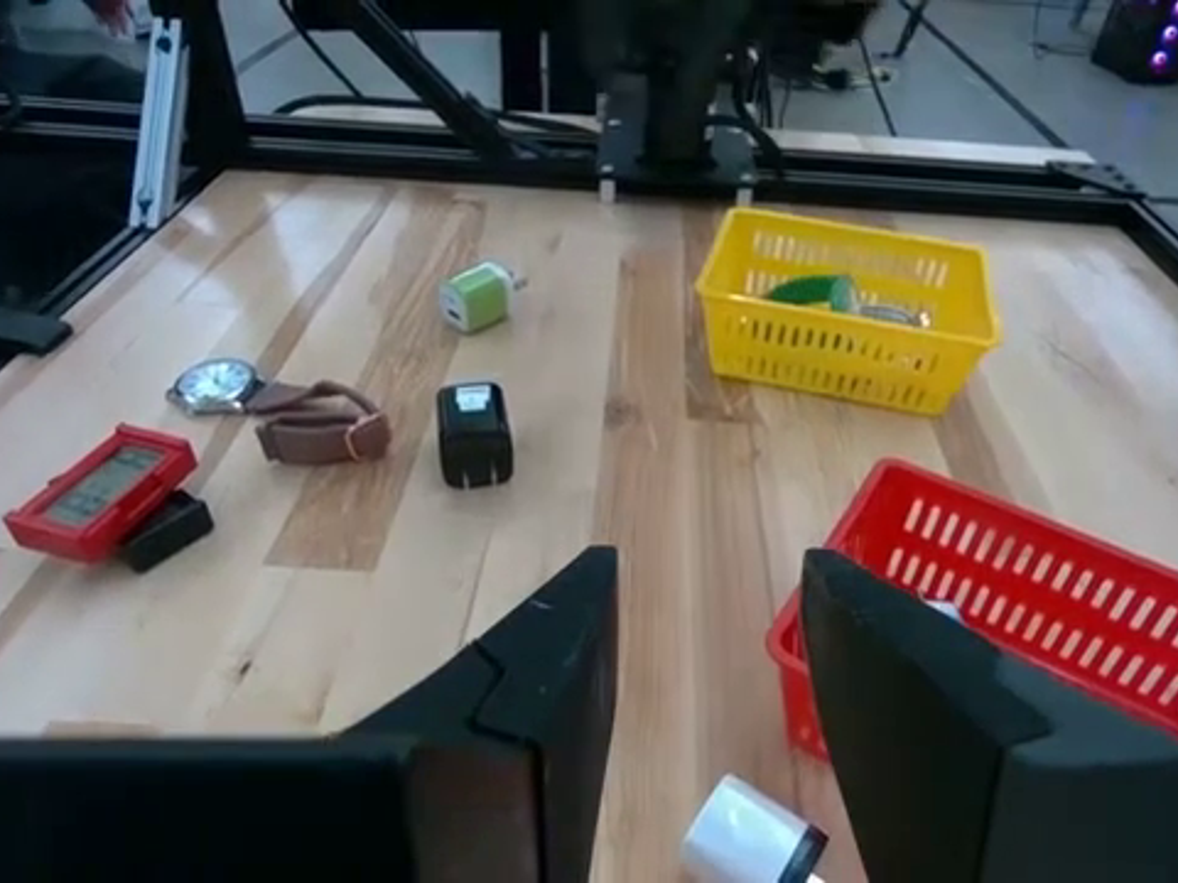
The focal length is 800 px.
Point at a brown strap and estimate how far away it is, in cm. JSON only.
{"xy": [310, 437], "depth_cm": 36.2}
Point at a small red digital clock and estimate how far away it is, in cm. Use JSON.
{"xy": [77, 518], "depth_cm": 30.6}
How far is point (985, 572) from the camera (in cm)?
30.5
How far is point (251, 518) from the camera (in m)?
0.35
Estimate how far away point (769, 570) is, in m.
0.34
